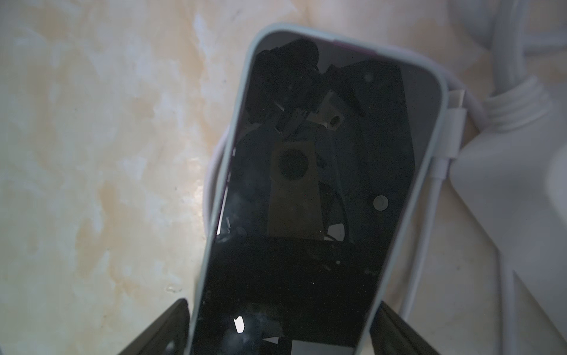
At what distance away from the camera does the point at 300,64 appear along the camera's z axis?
0.078m

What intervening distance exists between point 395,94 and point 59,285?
7.43 inches

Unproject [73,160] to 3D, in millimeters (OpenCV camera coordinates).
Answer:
(-106, -8, 99)

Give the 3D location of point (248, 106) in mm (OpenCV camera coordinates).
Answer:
(-14, -26, 80)

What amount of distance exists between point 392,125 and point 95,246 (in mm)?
153

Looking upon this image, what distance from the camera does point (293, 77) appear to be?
7.9 cm

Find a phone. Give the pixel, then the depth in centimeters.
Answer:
(307, 270), 8.0 centimeters

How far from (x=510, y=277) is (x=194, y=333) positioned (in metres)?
0.143

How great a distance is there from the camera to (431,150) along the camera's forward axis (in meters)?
0.078

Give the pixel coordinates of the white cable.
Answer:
(454, 131)

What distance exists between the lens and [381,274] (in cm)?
8.1

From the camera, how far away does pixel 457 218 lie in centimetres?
9.1

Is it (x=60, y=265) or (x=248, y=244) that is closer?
(x=248, y=244)

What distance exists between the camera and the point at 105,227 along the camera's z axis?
10.1cm

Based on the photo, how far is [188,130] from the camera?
9.5 centimetres

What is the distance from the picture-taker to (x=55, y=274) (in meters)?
0.105

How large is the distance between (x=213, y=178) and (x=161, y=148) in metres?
0.029
